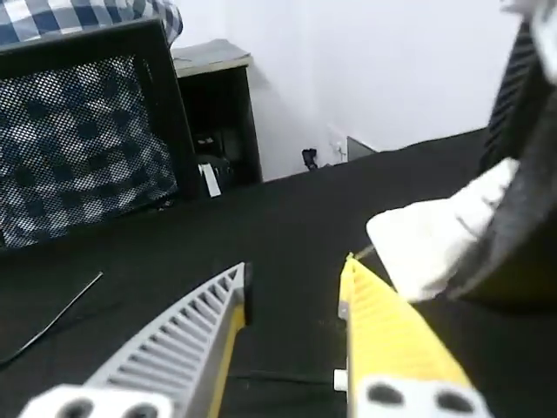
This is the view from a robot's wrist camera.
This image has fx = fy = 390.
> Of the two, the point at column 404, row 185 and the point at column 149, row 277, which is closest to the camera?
point at column 149, row 277
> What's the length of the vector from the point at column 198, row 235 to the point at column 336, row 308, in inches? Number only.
6.6
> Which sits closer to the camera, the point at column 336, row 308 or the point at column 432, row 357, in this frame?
point at column 432, row 357
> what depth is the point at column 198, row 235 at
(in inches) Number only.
15.8
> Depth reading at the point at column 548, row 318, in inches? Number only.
10.4
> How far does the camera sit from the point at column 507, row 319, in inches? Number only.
10.5
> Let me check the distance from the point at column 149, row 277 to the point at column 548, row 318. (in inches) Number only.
12.1
